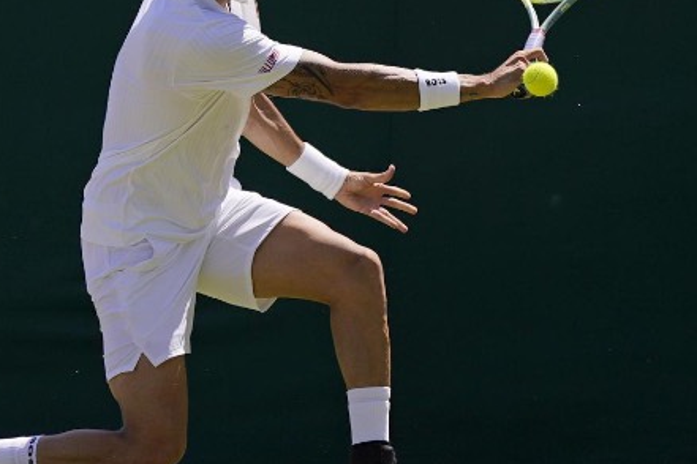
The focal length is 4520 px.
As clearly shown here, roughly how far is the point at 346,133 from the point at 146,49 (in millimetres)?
3070

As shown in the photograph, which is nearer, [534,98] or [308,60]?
[308,60]

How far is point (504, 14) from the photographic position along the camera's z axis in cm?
1369

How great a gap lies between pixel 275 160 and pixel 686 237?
1415 mm

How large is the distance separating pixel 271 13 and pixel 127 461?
3477 millimetres

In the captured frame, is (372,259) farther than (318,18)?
No

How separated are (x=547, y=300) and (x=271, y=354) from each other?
87cm

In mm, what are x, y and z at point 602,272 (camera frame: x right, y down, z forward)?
(761, 120, 13525)

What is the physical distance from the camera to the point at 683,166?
13.4 meters

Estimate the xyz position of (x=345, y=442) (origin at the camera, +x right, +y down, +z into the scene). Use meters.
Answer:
(-0.01, 0.64, 13.68)

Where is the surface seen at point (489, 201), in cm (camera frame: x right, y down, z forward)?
(43, -9, 1368)

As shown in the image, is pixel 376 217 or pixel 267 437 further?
pixel 267 437

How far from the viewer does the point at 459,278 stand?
1367 centimetres

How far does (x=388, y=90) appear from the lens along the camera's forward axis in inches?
425

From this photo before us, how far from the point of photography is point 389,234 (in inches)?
539

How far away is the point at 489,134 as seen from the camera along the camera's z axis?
1370cm

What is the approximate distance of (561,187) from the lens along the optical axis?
44.6 ft

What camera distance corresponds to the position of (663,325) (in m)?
13.4

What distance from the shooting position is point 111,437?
1070 cm

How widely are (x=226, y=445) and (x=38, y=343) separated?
67cm

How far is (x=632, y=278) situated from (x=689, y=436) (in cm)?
50
